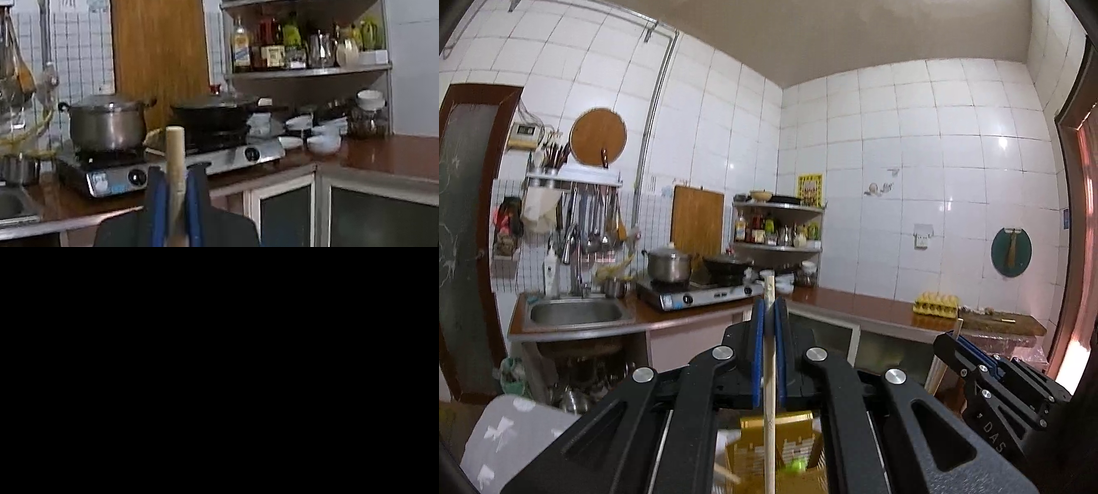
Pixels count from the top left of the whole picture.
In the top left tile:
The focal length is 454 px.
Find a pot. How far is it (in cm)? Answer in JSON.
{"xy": [107, 123], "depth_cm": 134.5}
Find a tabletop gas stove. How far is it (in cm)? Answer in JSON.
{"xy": [221, 161], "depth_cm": 139.9}
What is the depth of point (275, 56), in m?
1.911
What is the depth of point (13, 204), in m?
1.190
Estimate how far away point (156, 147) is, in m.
1.523
